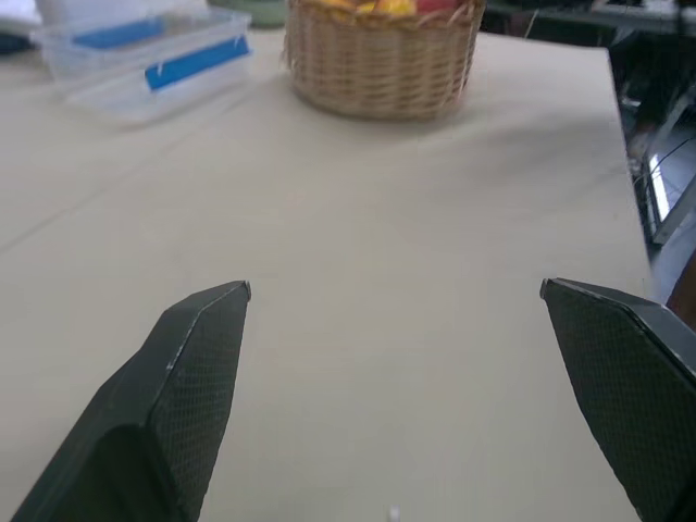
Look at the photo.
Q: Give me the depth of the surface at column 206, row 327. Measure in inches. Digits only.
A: 3.0
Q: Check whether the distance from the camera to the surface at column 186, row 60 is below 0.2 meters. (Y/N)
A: N
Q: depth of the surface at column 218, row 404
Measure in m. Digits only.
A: 0.078
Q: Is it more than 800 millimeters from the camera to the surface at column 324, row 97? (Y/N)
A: N
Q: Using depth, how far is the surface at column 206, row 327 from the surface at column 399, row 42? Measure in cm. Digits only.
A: 34.6
